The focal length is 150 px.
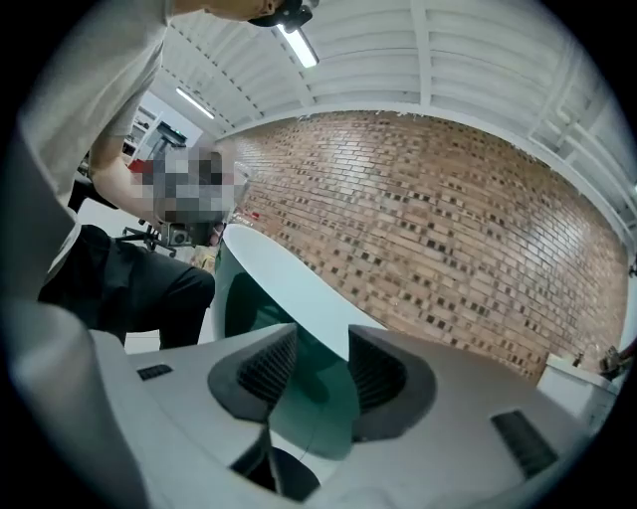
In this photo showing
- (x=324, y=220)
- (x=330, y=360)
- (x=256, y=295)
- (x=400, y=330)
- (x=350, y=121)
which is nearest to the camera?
(x=330, y=360)

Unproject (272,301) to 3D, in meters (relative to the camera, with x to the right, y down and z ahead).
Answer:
(-0.129, 0.132, 0.389)

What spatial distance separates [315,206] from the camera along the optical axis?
4.068 feet

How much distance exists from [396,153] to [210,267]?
175.2 centimetres

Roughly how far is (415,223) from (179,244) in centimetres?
111.3

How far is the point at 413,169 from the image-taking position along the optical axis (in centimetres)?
95.1

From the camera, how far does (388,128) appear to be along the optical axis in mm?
1114

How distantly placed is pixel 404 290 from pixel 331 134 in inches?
65.27

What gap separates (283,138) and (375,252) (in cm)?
196.9

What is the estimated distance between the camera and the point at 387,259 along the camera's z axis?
909 mm

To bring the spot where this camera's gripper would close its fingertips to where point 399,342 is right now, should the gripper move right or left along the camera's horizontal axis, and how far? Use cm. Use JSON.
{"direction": "right", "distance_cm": 5.4}

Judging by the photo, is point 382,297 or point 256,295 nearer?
point 256,295

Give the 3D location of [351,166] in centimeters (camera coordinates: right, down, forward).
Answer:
(27.8, -75.0, 118.1)

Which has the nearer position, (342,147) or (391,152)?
(391,152)

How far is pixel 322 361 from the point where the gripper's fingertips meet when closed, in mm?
298

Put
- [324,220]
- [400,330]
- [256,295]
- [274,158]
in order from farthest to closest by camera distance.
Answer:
[274,158], [324,220], [400,330], [256,295]

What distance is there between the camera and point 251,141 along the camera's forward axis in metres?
2.184

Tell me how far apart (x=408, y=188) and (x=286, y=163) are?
4.334 feet

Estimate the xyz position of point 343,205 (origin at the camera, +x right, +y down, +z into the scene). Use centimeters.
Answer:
(18.7, -37.1, 112.7)

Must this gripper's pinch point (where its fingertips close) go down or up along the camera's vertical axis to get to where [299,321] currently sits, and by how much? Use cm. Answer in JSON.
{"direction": "down", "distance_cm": 12.1}

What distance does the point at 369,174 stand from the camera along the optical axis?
1093 millimetres

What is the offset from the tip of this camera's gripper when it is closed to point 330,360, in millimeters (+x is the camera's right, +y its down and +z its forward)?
(34, 202, 207)

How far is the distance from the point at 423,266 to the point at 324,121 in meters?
1.908

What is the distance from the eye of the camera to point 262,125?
221.6cm

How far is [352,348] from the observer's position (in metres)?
0.099

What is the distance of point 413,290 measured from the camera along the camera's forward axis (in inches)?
31.57

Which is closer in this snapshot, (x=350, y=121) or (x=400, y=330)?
(x=400, y=330)
